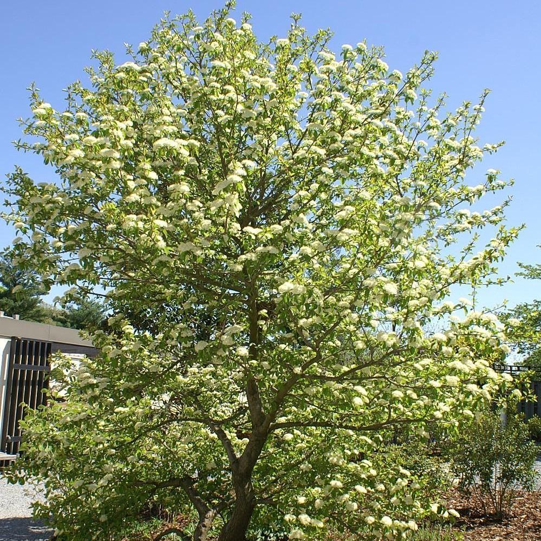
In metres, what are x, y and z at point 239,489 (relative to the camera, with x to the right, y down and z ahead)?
(-0.28, 1.95, 4.84)

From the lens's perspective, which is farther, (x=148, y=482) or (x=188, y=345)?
(x=148, y=482)

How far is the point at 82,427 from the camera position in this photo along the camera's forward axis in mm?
4984

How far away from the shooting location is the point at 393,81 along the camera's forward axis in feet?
15.2

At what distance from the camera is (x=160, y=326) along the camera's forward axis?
4.68 metres

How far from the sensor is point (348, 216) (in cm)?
381

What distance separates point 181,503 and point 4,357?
732 cm

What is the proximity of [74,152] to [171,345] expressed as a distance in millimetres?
1807

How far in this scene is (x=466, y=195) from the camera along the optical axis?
180 inches

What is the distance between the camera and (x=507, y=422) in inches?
300

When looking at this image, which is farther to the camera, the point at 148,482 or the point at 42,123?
the point at 148,482

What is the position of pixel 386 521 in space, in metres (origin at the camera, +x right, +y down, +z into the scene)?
(0.85, 1.83, 3.98)

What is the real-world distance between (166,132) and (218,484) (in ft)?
11.1

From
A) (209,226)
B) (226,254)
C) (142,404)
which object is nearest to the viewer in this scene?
(209,226)

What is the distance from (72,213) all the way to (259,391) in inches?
84.2

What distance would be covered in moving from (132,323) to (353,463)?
780 cm

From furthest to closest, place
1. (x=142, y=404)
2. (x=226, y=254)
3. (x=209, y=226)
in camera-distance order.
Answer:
(x=142, y=404) > (x=226, y=254) > (x=209, y=226)

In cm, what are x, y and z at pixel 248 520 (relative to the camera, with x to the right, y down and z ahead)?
(-19, 222, 484)

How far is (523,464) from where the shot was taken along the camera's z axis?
7.02m

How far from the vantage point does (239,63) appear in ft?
14.5

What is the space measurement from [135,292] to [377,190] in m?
2.07

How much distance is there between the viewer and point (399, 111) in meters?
4.73
